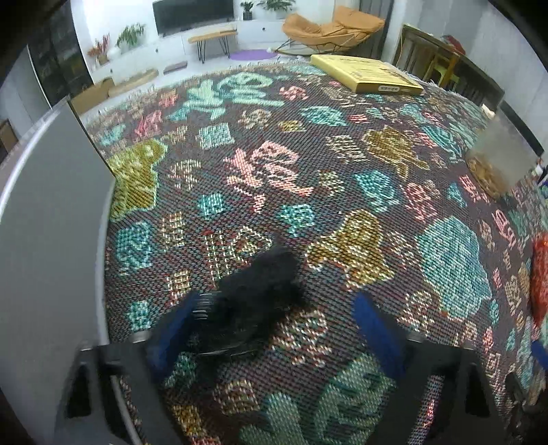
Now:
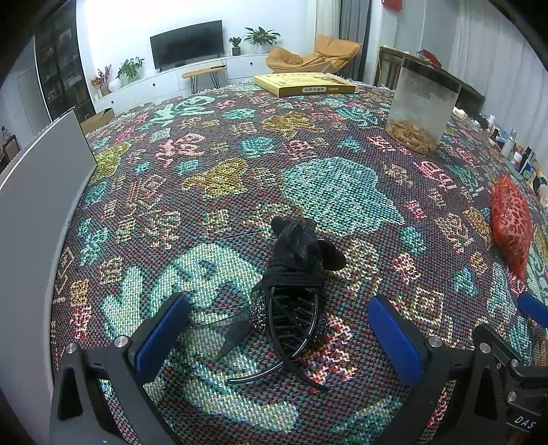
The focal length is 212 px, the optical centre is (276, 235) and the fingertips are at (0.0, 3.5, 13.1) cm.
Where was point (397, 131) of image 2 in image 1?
[479, 170]
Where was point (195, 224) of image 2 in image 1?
[347, 329]
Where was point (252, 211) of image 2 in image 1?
[402, 304]
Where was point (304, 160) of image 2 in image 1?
[429, 220]
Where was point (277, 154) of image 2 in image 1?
[403, 207]
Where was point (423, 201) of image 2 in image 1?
[500, 267]
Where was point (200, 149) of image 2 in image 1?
[303, 182]
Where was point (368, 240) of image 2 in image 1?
[473, 321]
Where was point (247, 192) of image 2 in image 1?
[395, 278]
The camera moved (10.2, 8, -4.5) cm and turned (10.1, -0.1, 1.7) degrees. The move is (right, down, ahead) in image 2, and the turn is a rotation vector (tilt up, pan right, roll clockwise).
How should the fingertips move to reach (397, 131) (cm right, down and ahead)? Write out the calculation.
Same point in image 1: (479, 170)
Lens distortion: too large to triangulate
Estimated depth: about 22.1 cm
Right of the camera: about 16.0 cm
Down from the camera: about -13.8 cm
From the fingertips = (right, down, depth) - fingertips = (16.0, -13.8, 22.1) - (0.0, 3.5, 13.1) = (16.0, -17.3, 9.0) cm
Between the fingers? no
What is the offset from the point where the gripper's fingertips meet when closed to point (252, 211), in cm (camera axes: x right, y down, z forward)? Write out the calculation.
Same point in image 1: (402, 304)
Lens distortion: too large to triangulate
Estimated depth: about 15.1 cm
Right of the camera = (x - centre x) * depth / focal length = (252 - 276) * 15.1 / 212 = -1.7 cm
Down from the camera = (y - centre y) * depth / focal length = (211 - 235) * 15.1 / 212 = -1.7 cm
From the fingertips = (right, down, depth) - fingertips = (-1.7, -1.7, 15.1) - (0.0, 3.5, 13.1) = (-1.7, -5.2, 2.0) cm
Between the fingers? no
